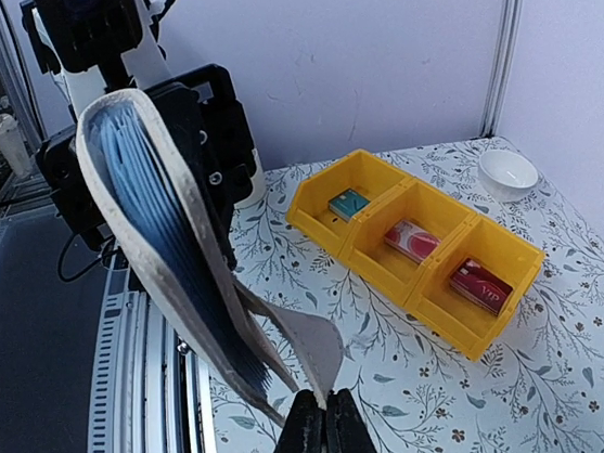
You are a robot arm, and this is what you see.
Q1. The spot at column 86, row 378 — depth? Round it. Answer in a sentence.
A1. The range from the camera to the spot at column 86, row 378 is 0.43m.

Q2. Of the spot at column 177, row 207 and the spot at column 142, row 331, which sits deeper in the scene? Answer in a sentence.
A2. Of the two, the spot at column 177, row 207 and the spot at column 142, row 331, the farther is the spot at column 142, row 331.

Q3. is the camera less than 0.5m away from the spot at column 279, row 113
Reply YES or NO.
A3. NO

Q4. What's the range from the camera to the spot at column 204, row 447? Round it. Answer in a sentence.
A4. Looking through the camera, the spot at column 204, row 447 is about 0.37m away.

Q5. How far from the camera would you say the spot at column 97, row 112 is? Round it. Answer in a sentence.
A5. Along the camera's viewing axis, the spot at column 97, row 112 is 0.09m out.

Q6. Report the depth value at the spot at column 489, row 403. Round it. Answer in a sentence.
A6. From the viewpoint of this photo, the spot at column 489, row 403 is 0.37m away.

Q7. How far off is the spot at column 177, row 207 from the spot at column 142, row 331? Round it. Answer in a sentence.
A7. Measured in 3D, the distance from the spot at column 142, row 331 to the spot at column 177, row 207 is 0.50m.

